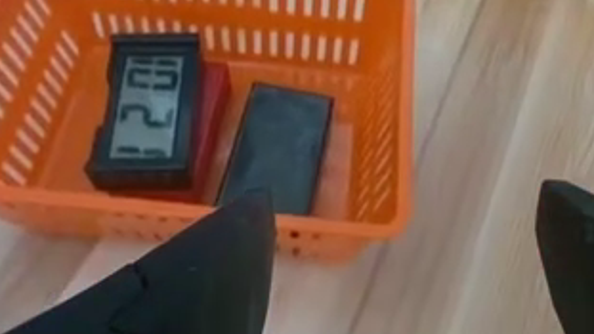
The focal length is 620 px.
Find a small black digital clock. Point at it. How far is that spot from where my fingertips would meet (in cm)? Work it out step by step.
Where the fingertips would meet: at (415, 213), depth: about 11.0 cm
Small black digital clock: at (144, 147), depth: about 21.9 cm
Forward = object depth - fingertip depth = 21.9 - 11.0 = 10.9 cm
Right of the fingertips: about -8.6 cm
Down from the fingertips: about -0.4 cm
Straight-line distance = sqrt(forward^2 + right^2 + down^2) = sqrt(10.9^2 + (-8.6)^2 + (-0.4)^2) = 13.9 cm
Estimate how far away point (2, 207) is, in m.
0.194
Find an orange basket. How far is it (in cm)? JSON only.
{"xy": [300, 20], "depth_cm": 26.2}
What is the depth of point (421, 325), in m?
0.225
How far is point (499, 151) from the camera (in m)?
0.269
